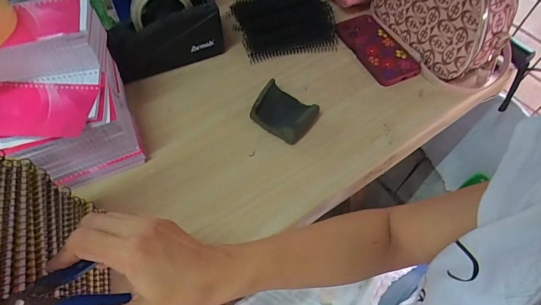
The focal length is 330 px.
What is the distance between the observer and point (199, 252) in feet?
0.90

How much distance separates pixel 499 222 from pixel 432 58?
1.336ft

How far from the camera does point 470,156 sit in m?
0.78

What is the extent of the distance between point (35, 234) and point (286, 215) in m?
0.27

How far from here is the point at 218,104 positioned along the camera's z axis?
547 millimetres

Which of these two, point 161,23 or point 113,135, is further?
point 161,23

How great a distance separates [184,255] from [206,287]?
0.098 ft

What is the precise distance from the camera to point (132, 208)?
43.0 centimetres

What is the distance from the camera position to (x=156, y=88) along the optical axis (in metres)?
0.56

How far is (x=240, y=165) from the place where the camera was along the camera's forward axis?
0.48 metres

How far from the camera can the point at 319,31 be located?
63.3cm

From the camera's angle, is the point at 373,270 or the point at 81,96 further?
the point at 81,96

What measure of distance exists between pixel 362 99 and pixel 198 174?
0.29m

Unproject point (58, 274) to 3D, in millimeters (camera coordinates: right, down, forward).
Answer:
(-156, 89, 242)

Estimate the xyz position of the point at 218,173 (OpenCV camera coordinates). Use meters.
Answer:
(-0.075, 0.030, 0.472)

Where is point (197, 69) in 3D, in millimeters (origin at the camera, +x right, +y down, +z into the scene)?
(-130, -147, 587)

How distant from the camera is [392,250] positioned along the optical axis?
0.34 metres

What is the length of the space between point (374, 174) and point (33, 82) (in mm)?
480

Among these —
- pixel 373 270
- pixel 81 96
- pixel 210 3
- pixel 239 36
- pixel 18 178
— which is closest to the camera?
pixel 18 178

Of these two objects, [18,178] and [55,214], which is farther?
[55,214]

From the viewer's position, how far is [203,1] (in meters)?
0.54

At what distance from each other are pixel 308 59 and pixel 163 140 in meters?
0.30

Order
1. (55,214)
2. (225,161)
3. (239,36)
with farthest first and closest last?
(239,36), (225,161), (55,214)
